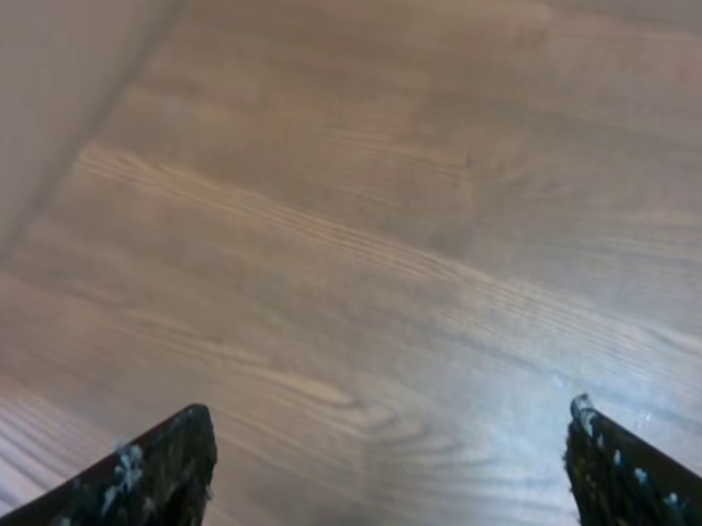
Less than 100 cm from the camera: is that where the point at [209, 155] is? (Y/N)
Y
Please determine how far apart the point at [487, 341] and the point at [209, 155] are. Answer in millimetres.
392 mm
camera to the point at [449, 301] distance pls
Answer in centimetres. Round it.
46 cm
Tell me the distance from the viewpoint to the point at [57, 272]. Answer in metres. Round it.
0.57 m
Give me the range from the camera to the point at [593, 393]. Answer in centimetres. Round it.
40 cm
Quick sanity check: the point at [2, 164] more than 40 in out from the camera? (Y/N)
N
